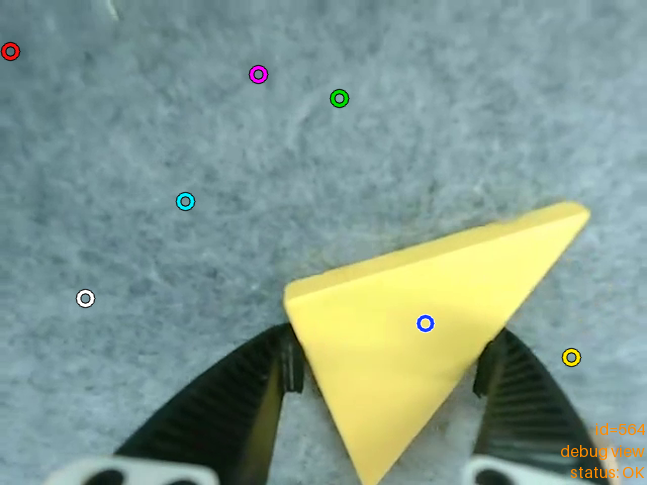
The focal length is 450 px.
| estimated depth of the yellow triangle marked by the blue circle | 10.2 cm. |
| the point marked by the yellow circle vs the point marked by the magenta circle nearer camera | The point marked by the magenta circle. |
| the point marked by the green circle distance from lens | 8.8 cm. |
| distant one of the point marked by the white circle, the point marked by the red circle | The point marked by the white circle. |
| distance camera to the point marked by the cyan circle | 9.7 cm. |
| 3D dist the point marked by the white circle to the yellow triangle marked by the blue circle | 8.0 cm. |
